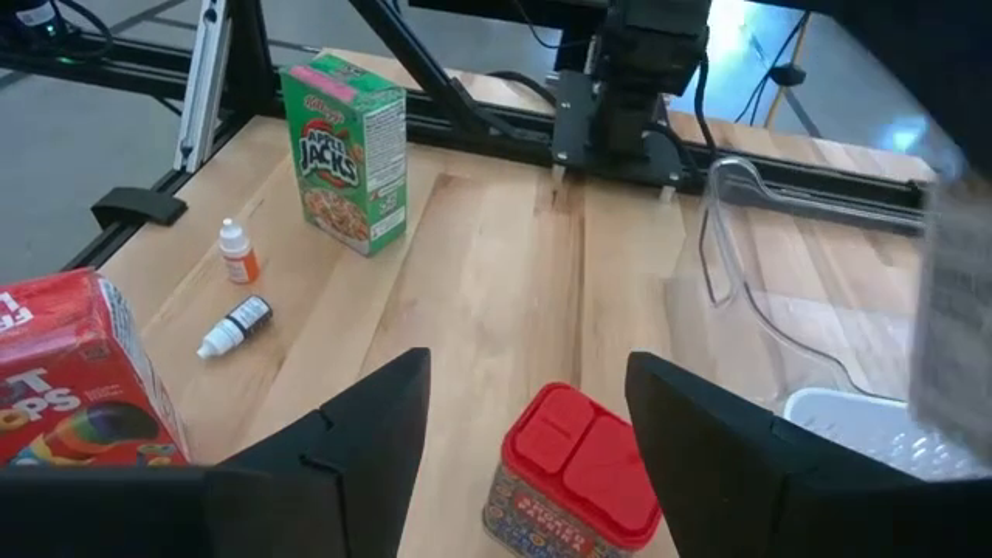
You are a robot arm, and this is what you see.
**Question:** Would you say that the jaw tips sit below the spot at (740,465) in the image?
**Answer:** No.

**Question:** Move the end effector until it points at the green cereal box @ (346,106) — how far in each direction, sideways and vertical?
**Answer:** Left 9.9 cm, up 4.9 cm.

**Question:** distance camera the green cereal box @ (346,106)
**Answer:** ~30.2 cm.

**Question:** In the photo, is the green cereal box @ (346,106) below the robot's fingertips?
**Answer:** No.

